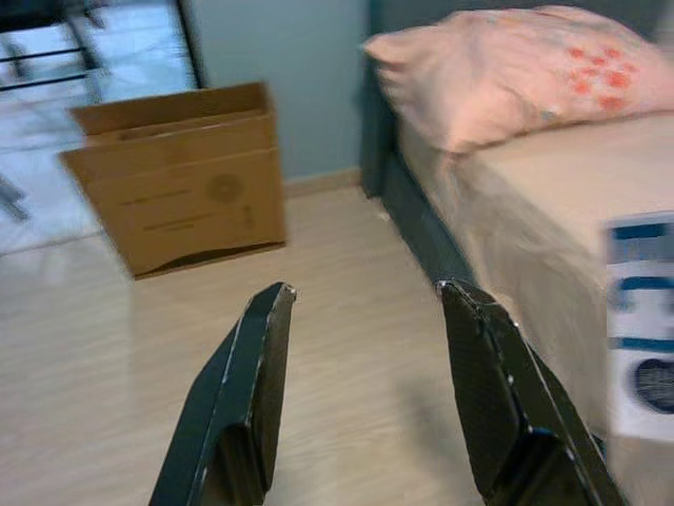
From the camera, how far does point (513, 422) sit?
6.9 centimetres

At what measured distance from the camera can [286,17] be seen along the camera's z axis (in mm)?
924

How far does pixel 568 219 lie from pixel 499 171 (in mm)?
160

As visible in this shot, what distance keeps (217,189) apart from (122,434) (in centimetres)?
54.1

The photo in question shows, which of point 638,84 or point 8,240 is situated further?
point 8,240

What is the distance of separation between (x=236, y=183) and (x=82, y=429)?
59.5cm

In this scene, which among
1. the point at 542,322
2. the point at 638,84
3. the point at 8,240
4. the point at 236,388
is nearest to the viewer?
the point at 236,388

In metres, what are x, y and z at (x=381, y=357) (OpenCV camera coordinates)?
(0.085, 0.238, 0.967)

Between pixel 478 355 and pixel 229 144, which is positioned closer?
pixel 478 355

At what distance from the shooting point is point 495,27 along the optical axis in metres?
0.869

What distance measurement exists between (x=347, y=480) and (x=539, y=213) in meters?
0.592

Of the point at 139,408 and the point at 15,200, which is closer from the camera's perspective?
the point at 139,408

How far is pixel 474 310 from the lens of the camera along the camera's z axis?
3.48 inches

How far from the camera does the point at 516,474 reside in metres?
0.071

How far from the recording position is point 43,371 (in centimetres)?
94.2

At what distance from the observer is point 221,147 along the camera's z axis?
884 millimetres

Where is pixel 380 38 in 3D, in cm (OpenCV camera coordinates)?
(7.8, -45.6, 92.2)

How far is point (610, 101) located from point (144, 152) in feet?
3.011

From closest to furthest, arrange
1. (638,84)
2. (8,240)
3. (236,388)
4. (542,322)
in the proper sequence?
(236,388) < (542,322) < (638,84) < (8,240)

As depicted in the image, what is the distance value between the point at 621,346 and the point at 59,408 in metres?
1.022

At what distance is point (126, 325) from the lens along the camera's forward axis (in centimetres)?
102.0

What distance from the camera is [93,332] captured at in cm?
100.6

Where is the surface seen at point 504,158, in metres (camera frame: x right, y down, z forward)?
(0.298, -0.172, 0.800)
